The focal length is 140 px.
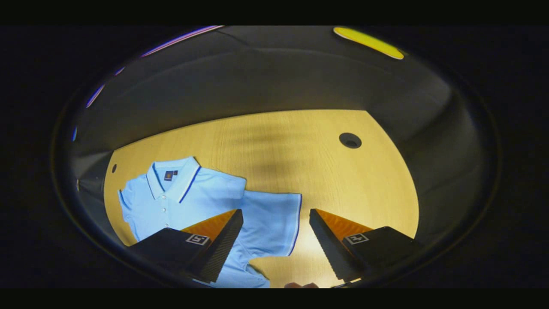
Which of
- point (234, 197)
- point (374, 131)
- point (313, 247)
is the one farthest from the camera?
point (374, 131)

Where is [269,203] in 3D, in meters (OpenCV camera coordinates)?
(-0.010, 0.089, 0.225)

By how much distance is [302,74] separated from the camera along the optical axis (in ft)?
0.782

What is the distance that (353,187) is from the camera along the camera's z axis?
23.3cm

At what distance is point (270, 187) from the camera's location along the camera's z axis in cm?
24.4

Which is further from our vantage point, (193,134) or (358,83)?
(193,134)

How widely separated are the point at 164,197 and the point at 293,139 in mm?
337

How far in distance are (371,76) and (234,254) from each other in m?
0.532

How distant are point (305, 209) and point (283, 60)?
312 millimetres

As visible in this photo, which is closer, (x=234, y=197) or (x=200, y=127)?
(x=234, y=197)

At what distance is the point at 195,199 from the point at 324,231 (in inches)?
9.49

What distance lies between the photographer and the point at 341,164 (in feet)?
0.860

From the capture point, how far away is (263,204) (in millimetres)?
224

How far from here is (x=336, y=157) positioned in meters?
0.272

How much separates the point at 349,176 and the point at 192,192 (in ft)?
1.047

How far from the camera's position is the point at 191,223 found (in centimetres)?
20.2

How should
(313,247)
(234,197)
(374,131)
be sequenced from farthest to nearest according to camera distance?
(374,131), (234,197), (313,247)

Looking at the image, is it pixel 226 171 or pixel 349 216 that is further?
pixel 226 171

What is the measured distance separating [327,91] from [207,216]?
41.3 centimetres

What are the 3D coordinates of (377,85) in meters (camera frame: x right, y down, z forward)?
(0.284, -0.229, 0.250)

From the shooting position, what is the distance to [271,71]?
22.1 centimetres

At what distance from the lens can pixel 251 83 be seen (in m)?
0.248

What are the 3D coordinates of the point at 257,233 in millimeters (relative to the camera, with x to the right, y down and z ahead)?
(-29, 142, 196)
